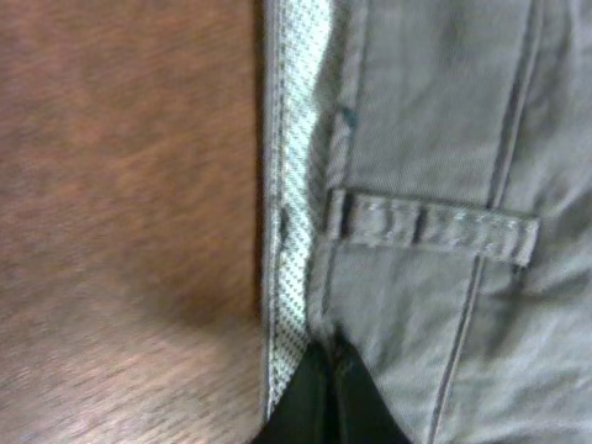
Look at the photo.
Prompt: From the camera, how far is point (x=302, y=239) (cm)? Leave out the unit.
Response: 9.9

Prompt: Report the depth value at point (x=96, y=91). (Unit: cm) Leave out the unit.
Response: 8.5

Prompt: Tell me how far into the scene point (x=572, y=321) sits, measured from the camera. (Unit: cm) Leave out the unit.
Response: 12.4

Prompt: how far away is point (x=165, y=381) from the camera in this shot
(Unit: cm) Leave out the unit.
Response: 9.8

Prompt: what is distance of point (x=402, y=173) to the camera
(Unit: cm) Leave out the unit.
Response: 10.5

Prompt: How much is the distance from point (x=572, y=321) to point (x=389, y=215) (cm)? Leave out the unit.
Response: 7.8

